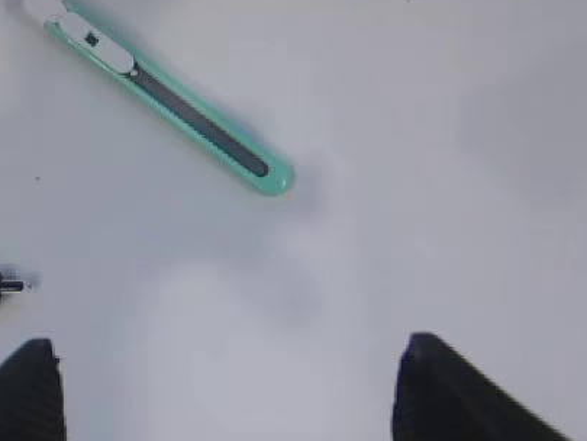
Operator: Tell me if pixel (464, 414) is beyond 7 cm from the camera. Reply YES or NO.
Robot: YES.
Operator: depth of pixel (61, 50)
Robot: 28.6 cm.
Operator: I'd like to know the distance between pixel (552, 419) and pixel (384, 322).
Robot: 7.8 cm.
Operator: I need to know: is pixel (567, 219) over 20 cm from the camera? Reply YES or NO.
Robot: YES.
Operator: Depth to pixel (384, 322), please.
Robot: 29.5 cm.
